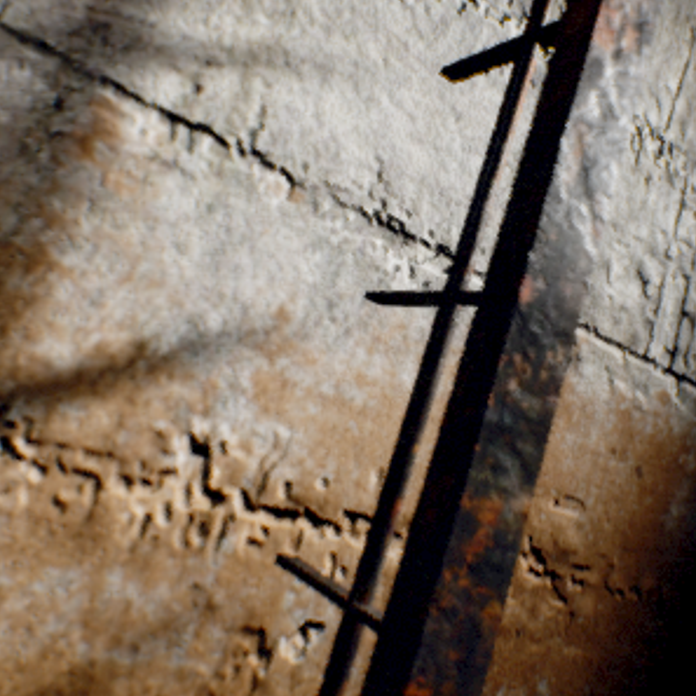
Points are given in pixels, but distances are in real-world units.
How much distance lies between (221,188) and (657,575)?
2.94 ft

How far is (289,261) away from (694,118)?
0.78 m

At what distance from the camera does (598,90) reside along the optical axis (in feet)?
2.07

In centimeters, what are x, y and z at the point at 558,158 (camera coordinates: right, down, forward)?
(18, -16, 61)

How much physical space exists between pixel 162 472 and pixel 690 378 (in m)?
0.85

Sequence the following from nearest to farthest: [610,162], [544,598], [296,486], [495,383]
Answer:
[495,383] < [610,162] < [296,486] < [544,598]

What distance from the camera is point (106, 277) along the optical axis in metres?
0.75

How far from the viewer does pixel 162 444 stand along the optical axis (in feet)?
2.59

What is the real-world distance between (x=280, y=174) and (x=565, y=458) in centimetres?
57

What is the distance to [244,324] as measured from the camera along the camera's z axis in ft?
2.69

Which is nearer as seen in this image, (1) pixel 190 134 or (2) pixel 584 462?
(1) pixel 190 134

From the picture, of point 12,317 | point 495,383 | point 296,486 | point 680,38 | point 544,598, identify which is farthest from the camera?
point 680,38

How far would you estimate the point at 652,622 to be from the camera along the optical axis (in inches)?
46.0

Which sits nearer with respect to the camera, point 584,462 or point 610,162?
point 610,162

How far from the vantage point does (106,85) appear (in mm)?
737

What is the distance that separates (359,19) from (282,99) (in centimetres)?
15

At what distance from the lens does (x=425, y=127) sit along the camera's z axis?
35.8 inches

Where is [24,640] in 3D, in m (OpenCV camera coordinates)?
(-0.28, 0.25, 0.74)

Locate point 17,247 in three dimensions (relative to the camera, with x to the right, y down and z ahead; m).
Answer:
(-0.29, -0.09, 0.71)

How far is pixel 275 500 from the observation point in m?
0.85

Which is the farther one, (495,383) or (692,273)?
(692,273)

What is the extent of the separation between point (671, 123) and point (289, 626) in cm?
93

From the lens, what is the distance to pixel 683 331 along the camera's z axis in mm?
1172
